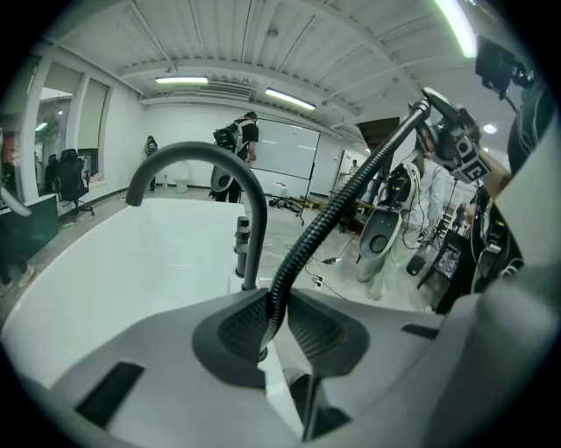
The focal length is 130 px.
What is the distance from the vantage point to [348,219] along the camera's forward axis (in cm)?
258.6

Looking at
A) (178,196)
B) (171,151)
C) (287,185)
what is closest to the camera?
(171,151)

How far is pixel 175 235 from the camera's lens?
74.1 cm

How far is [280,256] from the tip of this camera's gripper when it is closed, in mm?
1276

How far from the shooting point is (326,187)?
4495mm

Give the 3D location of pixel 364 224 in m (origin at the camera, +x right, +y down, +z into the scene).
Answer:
(1.703, 0.006, 2.357)

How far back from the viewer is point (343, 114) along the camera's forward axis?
8.547 feet

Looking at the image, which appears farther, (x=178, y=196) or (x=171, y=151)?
(x=178, y=196)

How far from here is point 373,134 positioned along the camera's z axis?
8.448 feet

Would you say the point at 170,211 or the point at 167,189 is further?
the point at 167,189

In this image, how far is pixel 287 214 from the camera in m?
2.72

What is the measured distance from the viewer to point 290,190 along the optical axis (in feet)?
13.79

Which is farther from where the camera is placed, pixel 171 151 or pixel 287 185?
pixel 287 185

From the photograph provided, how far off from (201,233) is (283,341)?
863 millimetres

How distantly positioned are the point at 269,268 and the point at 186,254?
2.281 feet

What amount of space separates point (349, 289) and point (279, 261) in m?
0.72

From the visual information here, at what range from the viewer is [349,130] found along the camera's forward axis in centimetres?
322.1

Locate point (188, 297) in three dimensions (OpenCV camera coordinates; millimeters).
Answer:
(-496, 402, 589)

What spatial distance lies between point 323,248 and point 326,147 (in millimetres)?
3715

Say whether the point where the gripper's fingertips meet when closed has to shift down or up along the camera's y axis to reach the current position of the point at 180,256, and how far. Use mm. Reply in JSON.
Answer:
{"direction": "down", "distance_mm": 165}

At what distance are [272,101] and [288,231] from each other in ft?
11.87

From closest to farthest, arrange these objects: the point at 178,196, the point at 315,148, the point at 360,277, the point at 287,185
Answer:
the point at 360,277
the point at 315,148
the point at 178,196
the point at 287,185

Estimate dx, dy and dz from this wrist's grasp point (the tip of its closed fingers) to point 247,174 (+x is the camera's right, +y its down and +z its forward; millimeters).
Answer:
(-45, -113, 41)

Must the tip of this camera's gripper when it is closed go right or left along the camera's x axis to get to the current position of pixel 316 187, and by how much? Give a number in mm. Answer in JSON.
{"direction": "right", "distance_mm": 1292}

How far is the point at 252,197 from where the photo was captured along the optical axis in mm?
167

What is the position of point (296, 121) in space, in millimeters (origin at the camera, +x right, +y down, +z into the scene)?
(514, -2899, 3139)

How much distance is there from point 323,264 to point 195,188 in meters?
3.78
